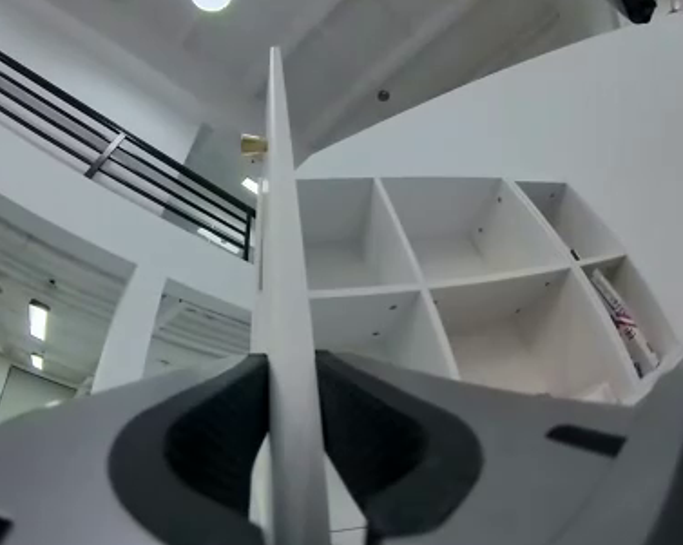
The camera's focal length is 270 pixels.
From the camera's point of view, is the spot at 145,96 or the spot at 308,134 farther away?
the spot at 308,134
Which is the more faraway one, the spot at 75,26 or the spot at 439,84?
the spot at 439,84
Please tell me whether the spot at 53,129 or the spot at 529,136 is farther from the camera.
the spot at 53,129
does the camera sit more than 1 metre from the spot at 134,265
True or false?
true
